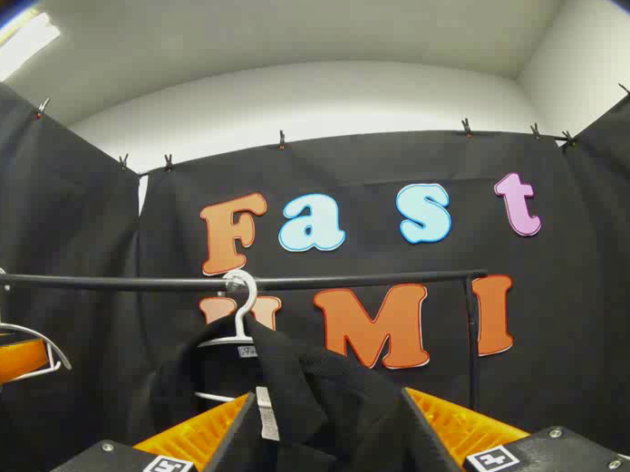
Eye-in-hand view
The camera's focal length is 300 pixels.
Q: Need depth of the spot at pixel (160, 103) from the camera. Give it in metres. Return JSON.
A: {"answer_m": 2.010}
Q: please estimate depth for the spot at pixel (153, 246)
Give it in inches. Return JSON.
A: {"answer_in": 45.7}
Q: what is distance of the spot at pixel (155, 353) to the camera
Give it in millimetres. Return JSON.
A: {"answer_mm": 981}
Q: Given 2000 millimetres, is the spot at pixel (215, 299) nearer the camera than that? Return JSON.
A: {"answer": true}
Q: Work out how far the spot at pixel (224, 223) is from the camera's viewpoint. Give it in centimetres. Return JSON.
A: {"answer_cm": 115.6}
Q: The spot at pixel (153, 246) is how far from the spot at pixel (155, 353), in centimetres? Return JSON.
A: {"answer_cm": 53.2}
